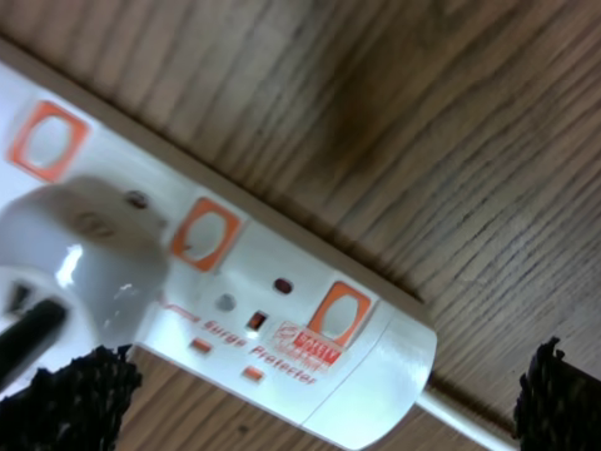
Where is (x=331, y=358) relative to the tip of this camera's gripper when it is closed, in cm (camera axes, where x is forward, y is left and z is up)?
(5.2, -0.4, -1.4)

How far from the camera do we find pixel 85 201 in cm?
11.8

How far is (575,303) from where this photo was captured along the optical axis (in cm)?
15.9

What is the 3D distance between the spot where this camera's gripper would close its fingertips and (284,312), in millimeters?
49

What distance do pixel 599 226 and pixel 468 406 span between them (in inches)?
3.92

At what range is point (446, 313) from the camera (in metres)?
0.166

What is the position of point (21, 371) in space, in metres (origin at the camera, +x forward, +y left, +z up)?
(0.095, 0.062, -0.033)

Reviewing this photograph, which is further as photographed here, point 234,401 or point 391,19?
point 234,401

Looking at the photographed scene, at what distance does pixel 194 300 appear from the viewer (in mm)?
143

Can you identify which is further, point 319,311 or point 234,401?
point 234,401

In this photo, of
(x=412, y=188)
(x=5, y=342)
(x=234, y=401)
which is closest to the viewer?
(x=5, y=342)

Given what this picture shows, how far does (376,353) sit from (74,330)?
0.312 ft

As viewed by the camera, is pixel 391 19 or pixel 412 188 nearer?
pixel 391 19

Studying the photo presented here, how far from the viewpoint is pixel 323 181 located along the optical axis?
149 millimetres

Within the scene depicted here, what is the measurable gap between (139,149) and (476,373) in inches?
6.47

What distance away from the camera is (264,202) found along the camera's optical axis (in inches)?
6.05

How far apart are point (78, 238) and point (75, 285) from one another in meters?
0.012

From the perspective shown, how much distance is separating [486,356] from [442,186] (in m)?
0.083

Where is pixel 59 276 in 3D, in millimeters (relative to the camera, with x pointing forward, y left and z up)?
(104, 59, -12)

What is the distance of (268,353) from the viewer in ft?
0.489

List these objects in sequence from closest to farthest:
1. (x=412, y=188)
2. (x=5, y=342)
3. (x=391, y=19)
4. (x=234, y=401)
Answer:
(x=5, y=342) → (x=391, y=19) → (x=412, y=188) → (x=234, y=401)

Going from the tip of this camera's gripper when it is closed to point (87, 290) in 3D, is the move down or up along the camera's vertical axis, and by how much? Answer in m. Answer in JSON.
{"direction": "up", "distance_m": 0.018}

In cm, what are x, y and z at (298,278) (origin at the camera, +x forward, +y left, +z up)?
(13.9, 0.0, -1.8)

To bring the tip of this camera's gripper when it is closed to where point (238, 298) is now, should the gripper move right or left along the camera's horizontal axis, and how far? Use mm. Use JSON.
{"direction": "left", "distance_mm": 28}

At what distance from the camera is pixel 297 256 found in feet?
0.456

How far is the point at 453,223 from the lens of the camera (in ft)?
0.493
